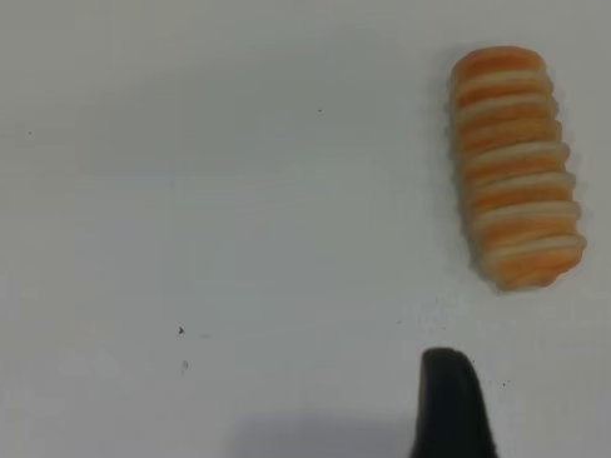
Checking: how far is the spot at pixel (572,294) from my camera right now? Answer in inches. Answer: 18 inches
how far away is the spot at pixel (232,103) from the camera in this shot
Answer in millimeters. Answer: 497 millimeters
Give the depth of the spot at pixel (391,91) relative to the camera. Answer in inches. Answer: 19 inches
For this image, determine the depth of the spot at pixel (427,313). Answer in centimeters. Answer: 45 centimeters
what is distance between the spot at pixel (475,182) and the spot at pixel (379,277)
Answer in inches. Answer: 3 inches
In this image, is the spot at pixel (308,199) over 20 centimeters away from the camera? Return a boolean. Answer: true
